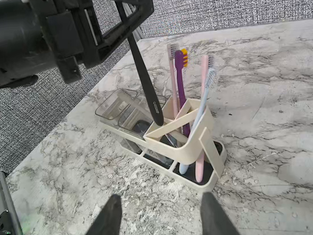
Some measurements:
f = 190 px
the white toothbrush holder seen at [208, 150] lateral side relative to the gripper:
right
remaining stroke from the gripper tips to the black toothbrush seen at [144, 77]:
141 mm
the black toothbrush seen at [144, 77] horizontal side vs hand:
left
